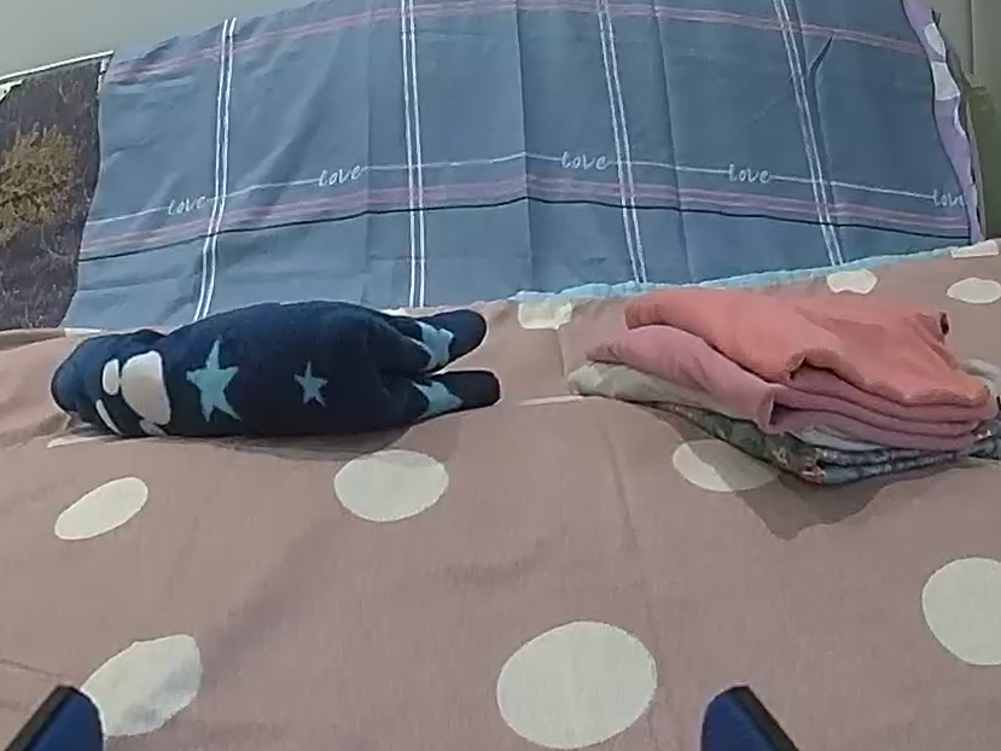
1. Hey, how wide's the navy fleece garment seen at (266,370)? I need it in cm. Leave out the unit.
9.3
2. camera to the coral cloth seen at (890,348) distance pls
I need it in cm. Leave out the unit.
39.2
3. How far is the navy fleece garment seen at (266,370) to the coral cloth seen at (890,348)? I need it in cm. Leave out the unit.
41.4
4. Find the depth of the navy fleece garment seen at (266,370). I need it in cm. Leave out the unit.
49.1
